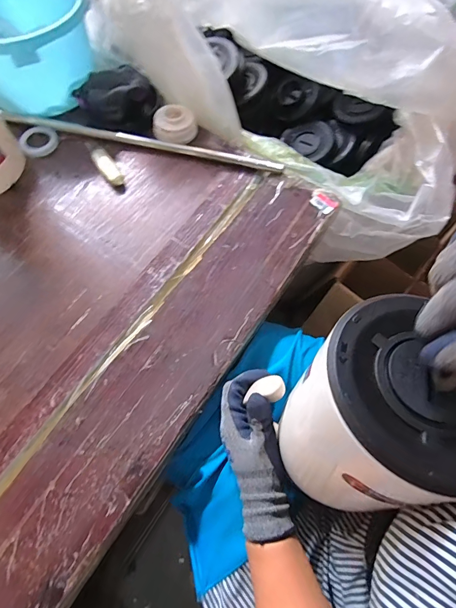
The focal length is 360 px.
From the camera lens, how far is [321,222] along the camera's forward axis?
1.734ft

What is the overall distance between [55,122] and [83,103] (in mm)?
57

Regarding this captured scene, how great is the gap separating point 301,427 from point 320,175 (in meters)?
0.41

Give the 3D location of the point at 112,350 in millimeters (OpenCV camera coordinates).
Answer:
(-141, 57, 443)

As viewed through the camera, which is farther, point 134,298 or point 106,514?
point 134,298

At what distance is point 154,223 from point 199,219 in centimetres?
6.5

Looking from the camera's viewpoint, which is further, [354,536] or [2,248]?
[2,248]

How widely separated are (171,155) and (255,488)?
19.20 inches

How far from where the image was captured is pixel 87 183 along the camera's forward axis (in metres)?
0.55

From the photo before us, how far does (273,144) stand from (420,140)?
240 millimetres

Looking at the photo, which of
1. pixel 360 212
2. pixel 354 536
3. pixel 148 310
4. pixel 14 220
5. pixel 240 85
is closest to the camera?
pixel 354 536

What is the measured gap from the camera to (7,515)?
0.37 m

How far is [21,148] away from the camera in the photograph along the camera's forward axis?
1.863ft

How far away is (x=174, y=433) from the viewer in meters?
0.40

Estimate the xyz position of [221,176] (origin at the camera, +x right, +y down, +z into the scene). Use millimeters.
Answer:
(-10, -201, 570)

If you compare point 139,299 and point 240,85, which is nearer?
point 139,299

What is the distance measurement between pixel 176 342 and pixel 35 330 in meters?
0.18

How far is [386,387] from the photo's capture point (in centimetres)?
23.2

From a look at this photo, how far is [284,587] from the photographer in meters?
0.33

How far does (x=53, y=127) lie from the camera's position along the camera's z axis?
0.59m

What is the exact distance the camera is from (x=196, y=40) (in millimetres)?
538

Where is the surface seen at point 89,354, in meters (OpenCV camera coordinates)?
(-0.168, 0.062, 0.440)

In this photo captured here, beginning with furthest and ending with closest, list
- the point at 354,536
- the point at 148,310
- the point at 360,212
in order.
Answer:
1. the point at 360,212
2. the point at 148,310
3. the point at 354,536
